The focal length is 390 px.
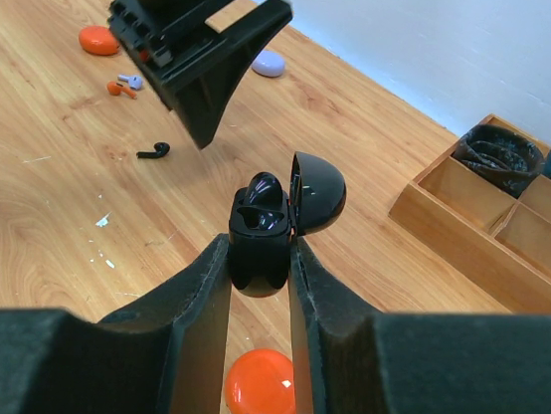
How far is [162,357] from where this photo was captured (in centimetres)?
5.7

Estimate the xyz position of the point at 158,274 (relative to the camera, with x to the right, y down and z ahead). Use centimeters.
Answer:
(-8.8, 5.1, 29.4)

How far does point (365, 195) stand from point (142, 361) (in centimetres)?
38.6

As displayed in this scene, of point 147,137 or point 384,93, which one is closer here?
point 147,137

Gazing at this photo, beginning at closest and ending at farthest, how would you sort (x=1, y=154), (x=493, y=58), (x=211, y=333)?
(x=211, y=333)
(x=1, y=154)
(x=493, y=58)

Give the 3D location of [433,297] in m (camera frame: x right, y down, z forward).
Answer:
(0.140, 0.080, 0.344)

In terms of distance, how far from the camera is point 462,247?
1.177 ft

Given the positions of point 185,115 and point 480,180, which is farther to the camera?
point 480,180

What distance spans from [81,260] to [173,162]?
132 millimetres

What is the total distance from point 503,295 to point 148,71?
351mm

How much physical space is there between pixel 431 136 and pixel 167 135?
0.362 metres

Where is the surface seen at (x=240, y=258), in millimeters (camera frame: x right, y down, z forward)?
(-11, 16, 121)

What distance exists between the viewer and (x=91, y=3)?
57.1 cm

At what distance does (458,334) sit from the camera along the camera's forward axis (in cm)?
3.3

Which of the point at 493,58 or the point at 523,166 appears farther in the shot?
the point at 493,58

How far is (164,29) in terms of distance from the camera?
0.225m

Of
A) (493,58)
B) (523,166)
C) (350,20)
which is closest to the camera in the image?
(523,166)

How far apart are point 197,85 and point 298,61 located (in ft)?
1.280

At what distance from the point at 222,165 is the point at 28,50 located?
0.286 meters

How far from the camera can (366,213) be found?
1.303ft

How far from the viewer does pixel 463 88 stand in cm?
56.0

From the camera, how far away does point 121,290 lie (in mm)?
278

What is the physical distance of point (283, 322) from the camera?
0.292 m
